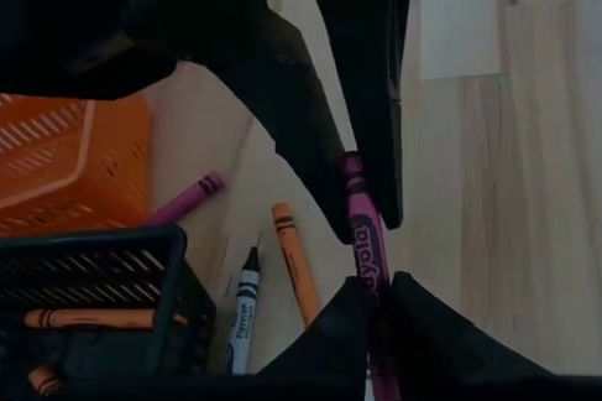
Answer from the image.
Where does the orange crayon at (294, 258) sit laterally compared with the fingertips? Left 30 millimetres.
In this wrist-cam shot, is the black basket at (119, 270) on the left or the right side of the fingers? Left.
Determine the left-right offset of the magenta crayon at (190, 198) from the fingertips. Left 87 millimetres.
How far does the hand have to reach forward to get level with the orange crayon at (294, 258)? Approx. 62 millimetres.
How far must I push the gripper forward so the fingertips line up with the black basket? Approx. 46 millimetres.
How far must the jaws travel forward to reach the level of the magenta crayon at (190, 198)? Approx. 101 millimetres.
